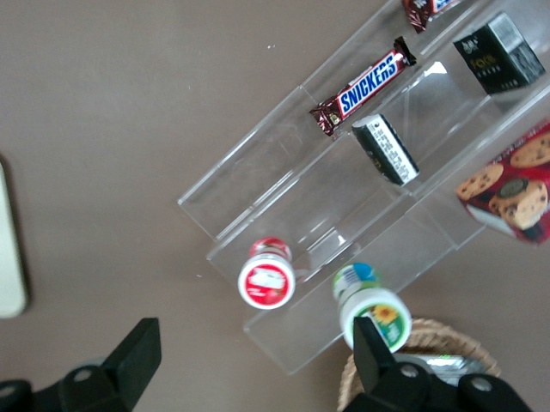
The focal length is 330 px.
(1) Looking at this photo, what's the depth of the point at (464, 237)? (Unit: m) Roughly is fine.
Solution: Estimated at 0.34 m.
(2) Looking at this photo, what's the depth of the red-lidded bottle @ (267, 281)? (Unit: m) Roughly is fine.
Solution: Estimated at 0.33 m.
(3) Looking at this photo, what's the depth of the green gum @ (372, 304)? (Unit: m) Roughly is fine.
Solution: Estimated at 0.27 m.
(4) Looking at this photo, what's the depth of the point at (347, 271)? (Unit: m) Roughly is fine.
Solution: Estimated at 0.33 m.
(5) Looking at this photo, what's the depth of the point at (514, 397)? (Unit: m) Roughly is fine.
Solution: Estimated at 0.08 m.
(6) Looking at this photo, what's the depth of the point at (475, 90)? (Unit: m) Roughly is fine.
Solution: Estimated at 0.44 m.
